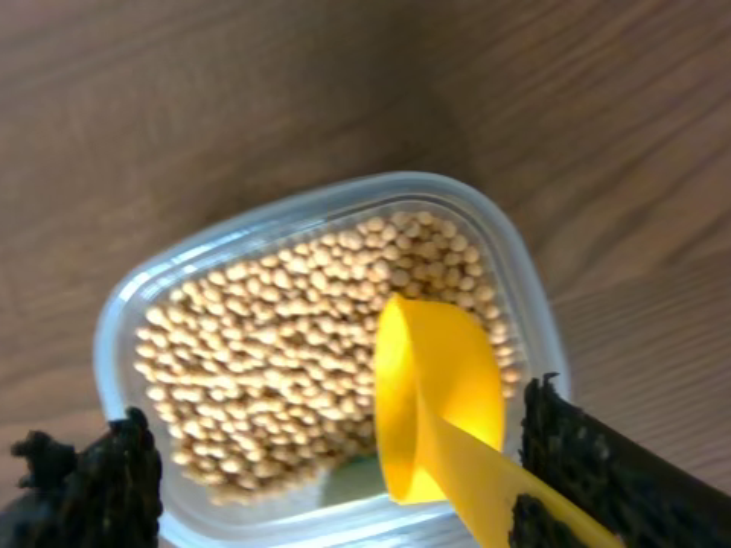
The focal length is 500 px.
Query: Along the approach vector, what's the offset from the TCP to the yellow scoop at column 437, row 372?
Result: Something like 5.0 cm.
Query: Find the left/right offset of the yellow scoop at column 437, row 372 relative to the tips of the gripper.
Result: Close to 3.4 cm to the right.
